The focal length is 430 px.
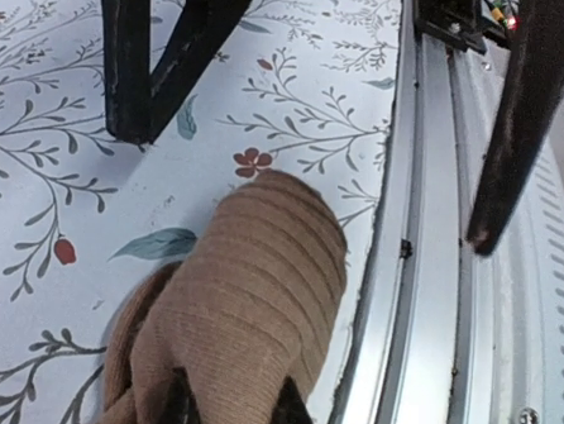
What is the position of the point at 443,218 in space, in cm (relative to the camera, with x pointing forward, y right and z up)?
(19.5, 7.6, -0.4)

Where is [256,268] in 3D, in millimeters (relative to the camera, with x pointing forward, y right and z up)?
(94, -6, -12)

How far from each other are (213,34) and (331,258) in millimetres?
85

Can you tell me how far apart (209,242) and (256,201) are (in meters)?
0.016

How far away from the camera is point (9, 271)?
0.121 meters

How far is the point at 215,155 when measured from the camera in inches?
7.05

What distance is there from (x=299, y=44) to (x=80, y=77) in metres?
0.137

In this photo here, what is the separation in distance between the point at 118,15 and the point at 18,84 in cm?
10.8

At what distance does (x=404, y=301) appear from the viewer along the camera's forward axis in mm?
161

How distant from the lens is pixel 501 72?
0.327 meters

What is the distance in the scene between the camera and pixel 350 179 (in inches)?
7.61

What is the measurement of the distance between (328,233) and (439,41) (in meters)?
0.289

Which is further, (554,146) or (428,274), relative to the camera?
(554,146)

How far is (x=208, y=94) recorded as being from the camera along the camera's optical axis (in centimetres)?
20.3

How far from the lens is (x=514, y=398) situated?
5.67 inches

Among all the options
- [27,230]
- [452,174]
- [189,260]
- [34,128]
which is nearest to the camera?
[189,260]

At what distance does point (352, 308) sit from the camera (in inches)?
6.01

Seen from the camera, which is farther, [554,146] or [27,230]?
[554,146]

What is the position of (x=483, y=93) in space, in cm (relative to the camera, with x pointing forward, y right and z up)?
(28.7, 15.1, 8.4)

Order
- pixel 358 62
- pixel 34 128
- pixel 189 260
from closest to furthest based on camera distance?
pixel 189 260 → pixel 34 128 → pixel 358 62

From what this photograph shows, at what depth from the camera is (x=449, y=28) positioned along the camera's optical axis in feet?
1.104

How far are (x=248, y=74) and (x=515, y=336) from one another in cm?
18.3

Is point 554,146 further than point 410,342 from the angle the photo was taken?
Yes
